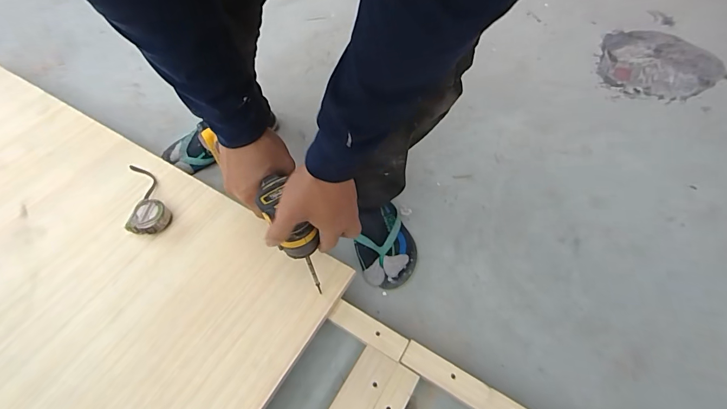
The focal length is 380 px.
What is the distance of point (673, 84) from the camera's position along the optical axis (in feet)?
3.255

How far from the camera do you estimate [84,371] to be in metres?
0.537

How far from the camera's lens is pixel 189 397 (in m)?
0.527

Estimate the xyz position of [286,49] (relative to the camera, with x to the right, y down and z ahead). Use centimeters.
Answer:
(-22.9, -46.3, 112.3)

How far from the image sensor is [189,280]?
2.049ft

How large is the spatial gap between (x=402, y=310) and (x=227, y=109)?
0.461 metres

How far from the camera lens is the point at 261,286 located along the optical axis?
0.608 meters

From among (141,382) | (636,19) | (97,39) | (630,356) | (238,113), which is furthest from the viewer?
(636,19)

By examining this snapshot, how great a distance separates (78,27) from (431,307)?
1.343 metres

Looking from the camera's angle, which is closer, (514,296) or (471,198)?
(514,296)

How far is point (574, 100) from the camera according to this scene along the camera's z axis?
38.68 inches

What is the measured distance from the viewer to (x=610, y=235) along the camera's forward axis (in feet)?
2.468

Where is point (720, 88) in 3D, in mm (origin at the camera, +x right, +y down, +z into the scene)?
(935, -304, 984)

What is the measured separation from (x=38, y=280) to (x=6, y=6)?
1.129 m

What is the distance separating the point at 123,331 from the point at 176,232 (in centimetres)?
17.7

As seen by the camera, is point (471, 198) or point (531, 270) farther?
point (471, 198)

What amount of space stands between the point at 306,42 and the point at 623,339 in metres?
1.080

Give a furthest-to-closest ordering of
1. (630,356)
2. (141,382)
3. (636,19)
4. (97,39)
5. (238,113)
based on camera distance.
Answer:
(636,19)
(97,39)
(630,356)
(141,382)
(238,113)

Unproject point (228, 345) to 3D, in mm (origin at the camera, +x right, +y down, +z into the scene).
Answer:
(-202, 211, 562)

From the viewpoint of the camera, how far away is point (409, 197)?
0.818 m

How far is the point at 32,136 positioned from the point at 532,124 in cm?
114.7

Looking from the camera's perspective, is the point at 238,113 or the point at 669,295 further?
the point at 669,295

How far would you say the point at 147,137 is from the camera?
0.931 metres
